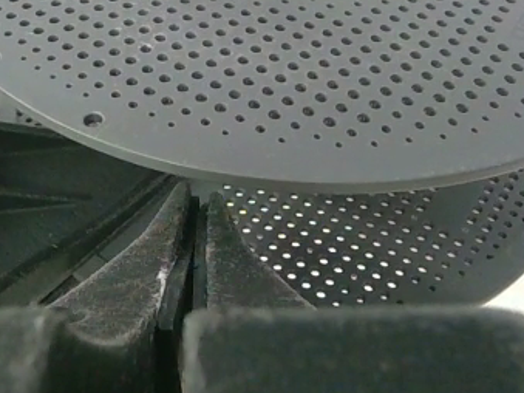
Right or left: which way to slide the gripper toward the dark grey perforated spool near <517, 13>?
right
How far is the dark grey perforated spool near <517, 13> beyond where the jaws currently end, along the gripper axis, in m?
0.025 meters
